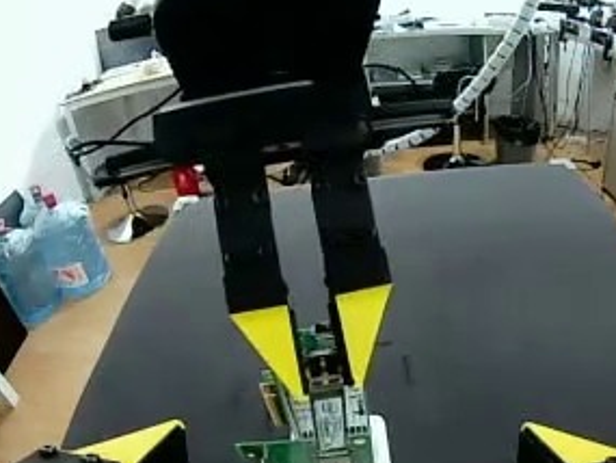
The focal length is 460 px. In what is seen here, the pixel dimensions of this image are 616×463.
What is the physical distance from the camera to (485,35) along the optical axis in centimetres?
234.2

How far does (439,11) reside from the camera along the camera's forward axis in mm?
2618

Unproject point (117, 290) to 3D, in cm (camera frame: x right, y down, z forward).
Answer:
(-87.3, 25.8, 194.2)

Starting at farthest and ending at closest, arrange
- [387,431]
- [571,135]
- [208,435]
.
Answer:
[571,135]
[208,435]
[387,431]

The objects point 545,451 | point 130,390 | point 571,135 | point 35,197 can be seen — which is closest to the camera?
point 545,451

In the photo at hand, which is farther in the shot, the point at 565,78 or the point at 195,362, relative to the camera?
the point at 565,78

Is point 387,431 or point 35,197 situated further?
point 35,197

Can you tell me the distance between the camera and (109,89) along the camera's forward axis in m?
2.44

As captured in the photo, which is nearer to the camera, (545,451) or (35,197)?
(545,451)

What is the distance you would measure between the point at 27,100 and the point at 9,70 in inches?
8.81

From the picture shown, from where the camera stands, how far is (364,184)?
17.0 cm

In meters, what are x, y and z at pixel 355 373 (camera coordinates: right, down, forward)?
(0.017, 0.052, 0.160)

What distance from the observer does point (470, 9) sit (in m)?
2.58

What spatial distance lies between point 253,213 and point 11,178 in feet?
8.36

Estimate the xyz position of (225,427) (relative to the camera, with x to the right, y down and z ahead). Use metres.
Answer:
(-0.077, 0.175, 0.380)

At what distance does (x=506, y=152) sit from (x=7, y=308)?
255.3 centimetres

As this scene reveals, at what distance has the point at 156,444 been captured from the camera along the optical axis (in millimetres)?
91

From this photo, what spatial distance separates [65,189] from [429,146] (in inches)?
90.24

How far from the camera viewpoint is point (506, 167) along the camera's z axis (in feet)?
2.34

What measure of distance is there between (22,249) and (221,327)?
1684 millimetres

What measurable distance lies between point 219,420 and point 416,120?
329 millimetres

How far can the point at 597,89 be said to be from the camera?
2.24 metres

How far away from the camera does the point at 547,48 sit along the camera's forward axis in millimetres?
2266
